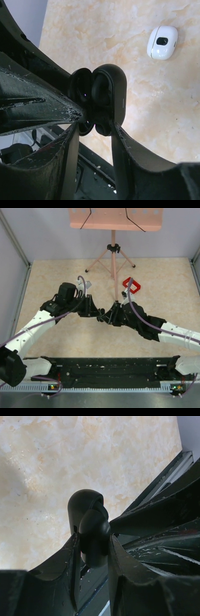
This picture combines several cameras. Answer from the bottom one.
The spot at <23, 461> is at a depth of 28.0 centimetres.
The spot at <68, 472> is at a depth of 34.0 centimetres.
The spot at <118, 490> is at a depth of 44.4 centimetres.
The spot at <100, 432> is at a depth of 38.4 centimetres.
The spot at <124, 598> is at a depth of 6.4 centimetres.
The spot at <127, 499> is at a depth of 46.9 centimetres.
